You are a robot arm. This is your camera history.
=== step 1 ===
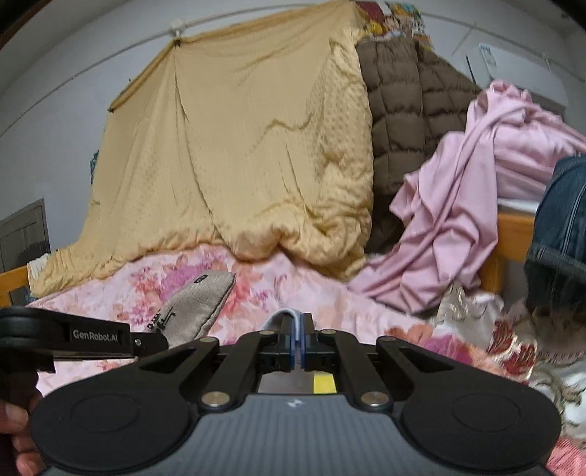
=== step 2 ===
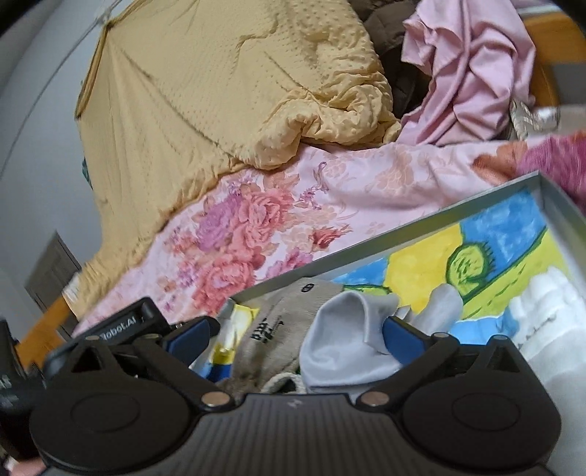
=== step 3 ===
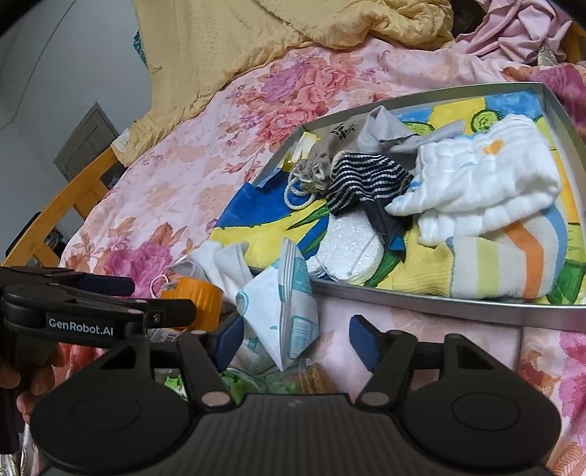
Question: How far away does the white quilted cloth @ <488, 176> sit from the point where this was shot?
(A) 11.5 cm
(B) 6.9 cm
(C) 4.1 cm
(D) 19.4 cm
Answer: A

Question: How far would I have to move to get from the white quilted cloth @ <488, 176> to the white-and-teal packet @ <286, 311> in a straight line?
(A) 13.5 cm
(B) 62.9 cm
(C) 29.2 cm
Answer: A

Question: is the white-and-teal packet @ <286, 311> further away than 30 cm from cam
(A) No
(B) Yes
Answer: A

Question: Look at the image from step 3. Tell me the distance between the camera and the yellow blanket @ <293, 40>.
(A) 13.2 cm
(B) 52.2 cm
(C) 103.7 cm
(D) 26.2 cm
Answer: B

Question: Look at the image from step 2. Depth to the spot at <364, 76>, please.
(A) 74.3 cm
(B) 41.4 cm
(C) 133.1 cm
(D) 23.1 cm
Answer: B

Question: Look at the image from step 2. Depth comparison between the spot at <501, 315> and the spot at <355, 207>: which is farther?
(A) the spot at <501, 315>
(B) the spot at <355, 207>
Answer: B

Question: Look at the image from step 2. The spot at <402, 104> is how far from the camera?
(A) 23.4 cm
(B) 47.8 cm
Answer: B

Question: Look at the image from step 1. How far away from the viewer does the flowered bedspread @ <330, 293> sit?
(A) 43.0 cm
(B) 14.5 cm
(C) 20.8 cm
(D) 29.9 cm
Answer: A

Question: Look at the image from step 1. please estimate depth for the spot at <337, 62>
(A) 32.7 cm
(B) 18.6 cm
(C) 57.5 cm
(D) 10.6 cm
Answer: C

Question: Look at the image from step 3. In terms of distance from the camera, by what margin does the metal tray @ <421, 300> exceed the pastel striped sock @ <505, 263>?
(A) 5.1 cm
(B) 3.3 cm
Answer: B

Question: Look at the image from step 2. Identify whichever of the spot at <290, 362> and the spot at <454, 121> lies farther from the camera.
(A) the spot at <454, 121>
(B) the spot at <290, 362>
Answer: A

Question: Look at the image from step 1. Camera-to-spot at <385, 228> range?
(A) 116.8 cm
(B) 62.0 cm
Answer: B

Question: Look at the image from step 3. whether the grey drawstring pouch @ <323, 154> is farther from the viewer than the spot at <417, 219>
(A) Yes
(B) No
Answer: A

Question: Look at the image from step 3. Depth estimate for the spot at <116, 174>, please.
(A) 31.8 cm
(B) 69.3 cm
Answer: B

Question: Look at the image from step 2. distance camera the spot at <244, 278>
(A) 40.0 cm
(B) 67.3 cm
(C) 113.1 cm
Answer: A

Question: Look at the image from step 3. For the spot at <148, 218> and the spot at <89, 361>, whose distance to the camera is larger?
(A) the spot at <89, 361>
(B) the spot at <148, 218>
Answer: B

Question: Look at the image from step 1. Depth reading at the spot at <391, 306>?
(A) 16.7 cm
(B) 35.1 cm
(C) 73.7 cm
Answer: B

